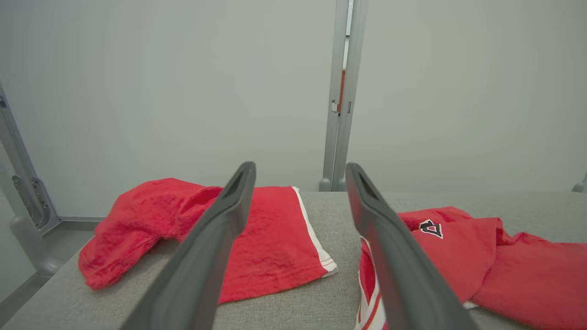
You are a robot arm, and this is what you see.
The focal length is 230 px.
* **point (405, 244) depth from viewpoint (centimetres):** 6.6
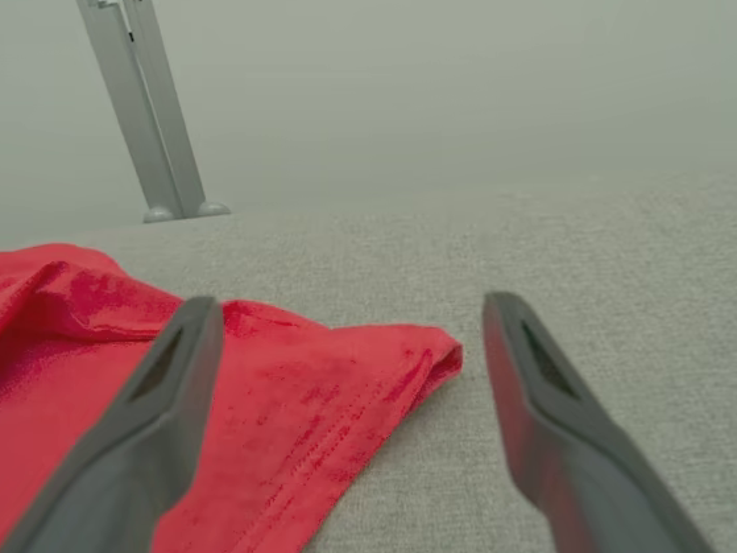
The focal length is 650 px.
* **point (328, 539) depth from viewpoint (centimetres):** 21.4
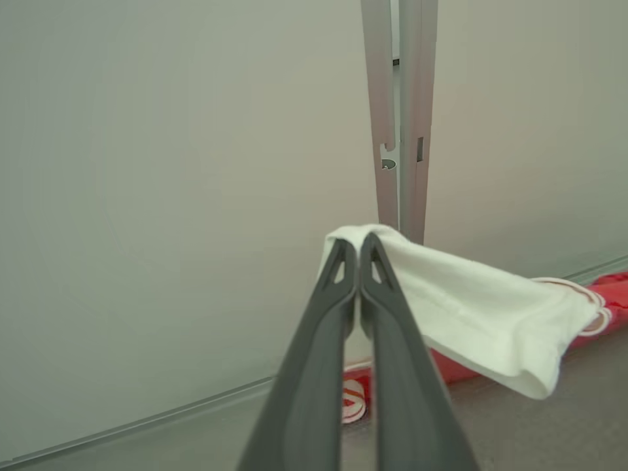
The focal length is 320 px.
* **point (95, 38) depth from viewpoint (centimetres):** 26.9
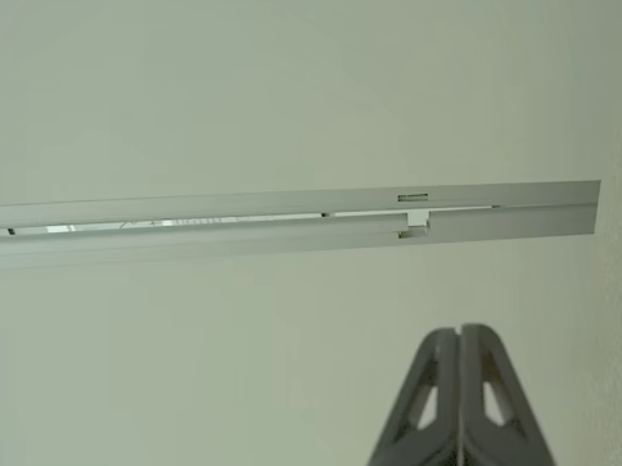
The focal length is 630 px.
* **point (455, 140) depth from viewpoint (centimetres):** 70.4
